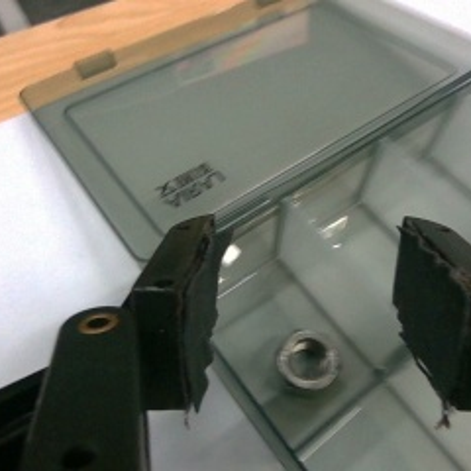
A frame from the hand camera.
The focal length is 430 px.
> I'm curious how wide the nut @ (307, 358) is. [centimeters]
2.2 cm
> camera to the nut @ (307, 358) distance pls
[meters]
0.157 m
